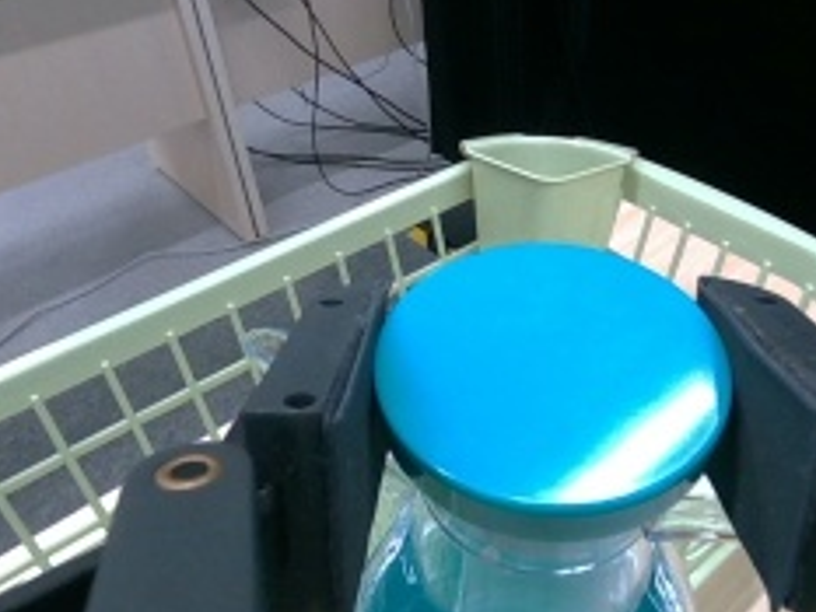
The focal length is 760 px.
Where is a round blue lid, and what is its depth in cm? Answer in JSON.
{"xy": [551, 372], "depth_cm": 8.2}
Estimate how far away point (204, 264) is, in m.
1.709
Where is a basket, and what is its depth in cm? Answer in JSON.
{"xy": [57, 438], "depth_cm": 32.7}
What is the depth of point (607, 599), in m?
0.091
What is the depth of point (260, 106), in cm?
215.3
